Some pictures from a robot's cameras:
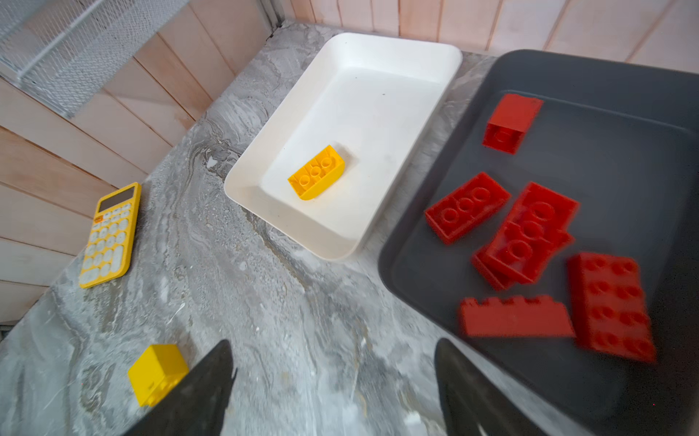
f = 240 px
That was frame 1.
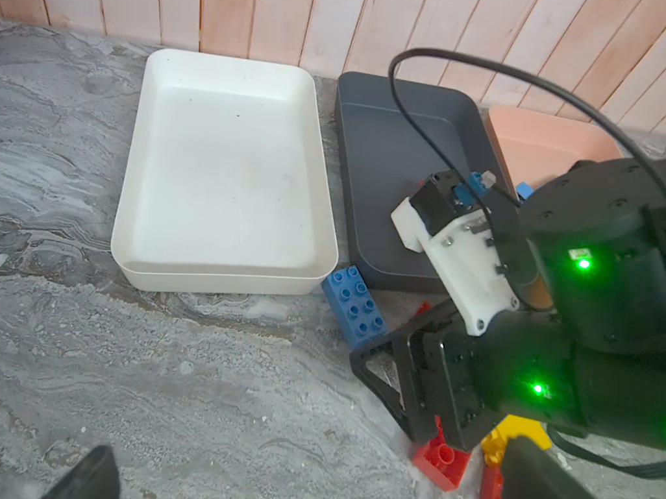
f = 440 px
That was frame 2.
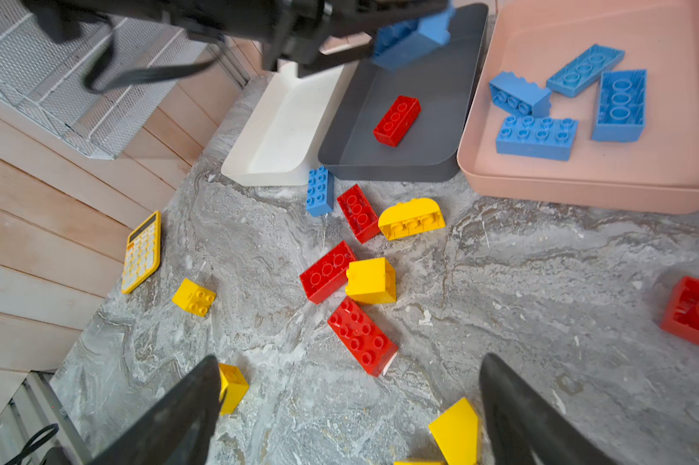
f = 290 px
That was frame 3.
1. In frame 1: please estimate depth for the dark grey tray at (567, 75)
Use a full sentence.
Looking through the camera, the dark grey tray at (567, 75) is about 24 cm away.
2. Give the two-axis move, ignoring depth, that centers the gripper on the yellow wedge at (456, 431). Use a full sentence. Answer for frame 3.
For a straight-on approach to the yellow wedge at (456, 431), shift the end effector 7 cm right and 12 cm down.
